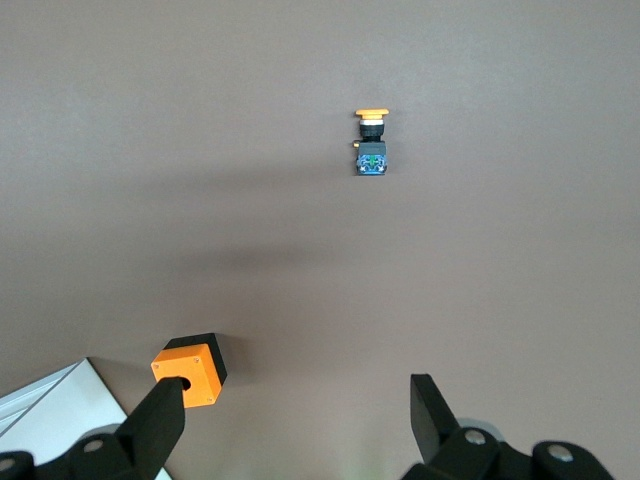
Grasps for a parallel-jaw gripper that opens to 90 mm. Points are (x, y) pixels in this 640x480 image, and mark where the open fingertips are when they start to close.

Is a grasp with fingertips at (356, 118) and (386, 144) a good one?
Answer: No

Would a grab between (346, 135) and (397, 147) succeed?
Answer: Yes

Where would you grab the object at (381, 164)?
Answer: [[349, 141], [392, 141]]

